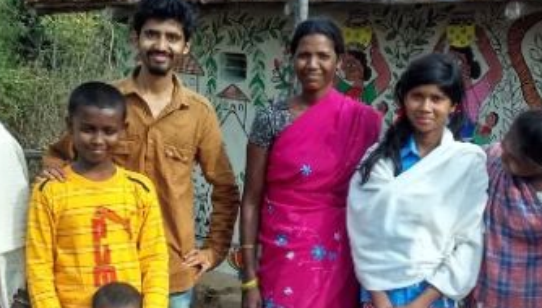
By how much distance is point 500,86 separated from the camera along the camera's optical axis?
5.30 meters

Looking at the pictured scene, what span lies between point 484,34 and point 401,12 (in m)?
0.63

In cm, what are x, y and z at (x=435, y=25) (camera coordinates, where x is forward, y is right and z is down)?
(560, 99, -77)

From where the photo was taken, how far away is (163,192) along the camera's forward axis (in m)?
3.25

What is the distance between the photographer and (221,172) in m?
3.38

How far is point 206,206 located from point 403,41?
7.09 ft

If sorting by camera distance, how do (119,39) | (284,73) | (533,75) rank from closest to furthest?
(533,75)
(284,73)
(119,39)

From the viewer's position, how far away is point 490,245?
112 inches

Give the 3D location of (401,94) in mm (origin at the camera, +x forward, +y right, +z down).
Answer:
(2916, 409, -184)

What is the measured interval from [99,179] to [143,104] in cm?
40

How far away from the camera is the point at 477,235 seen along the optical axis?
2.82 metres

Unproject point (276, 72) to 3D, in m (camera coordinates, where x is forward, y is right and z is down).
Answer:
(6.67, 0.04, -0.57)

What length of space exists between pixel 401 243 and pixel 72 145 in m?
1.12

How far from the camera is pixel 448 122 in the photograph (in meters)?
3.03

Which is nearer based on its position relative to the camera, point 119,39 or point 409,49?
point 409,49

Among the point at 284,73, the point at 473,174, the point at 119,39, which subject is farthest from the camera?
the point at 119,39

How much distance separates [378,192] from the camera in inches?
114

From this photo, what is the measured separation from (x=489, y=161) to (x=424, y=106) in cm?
31

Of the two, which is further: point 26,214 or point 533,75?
point 533,75

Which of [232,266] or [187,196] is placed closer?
[187,196]

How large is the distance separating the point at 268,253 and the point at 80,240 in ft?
2.35

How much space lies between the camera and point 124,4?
7459 millimetres

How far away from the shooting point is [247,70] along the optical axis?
6.93 m
